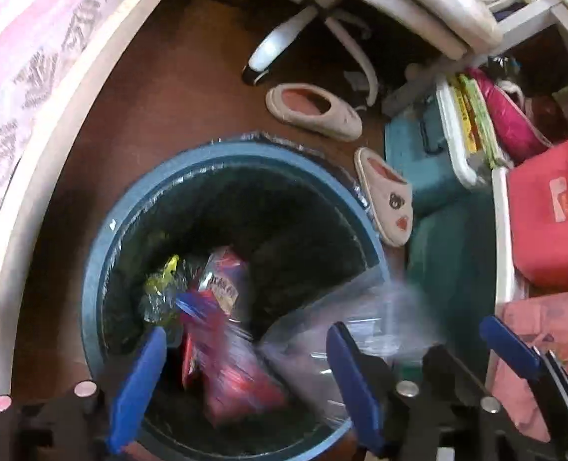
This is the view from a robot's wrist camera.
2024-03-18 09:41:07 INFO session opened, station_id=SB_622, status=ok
(1) Between point x=348, y=351 and point x=498, y=177, how much farther out is the latter? Use mm. No need to be exact.
Solution: 415
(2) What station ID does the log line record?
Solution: The log line records the station ID SB_622.
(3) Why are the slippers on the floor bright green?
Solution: They aren't green; they're pale pink.
(4) How distant is point x=69, y=60 from point x=92, y=195? Use mm. No need to be exact.
Solution: 269
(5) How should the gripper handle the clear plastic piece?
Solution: Pinch it gently so it doesn't crumple.
(6) which is nearer, point x=92, y=195 or point x=426, y=75
Solution: point x=92, y=195
(7) distance camera the blue trash bin at x=99, y=286
Use mm. No need to be exact.
Solution: 166
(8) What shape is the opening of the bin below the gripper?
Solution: The opening of the bin is round.
